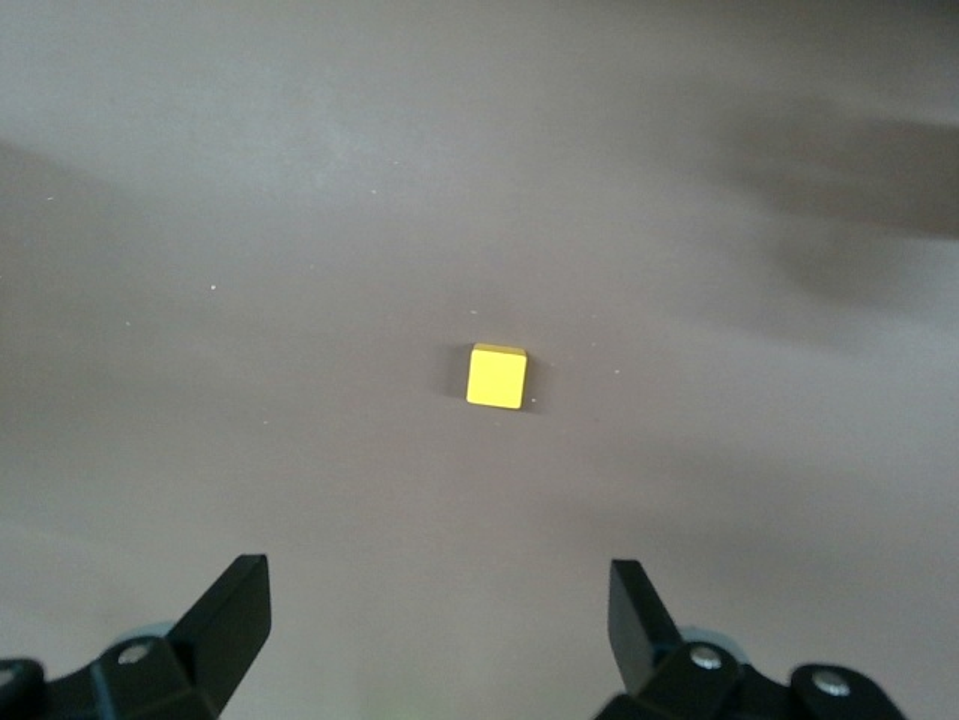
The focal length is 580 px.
From fingertips to the yellow block, what's the distance, in cm? Digits only.

37.2

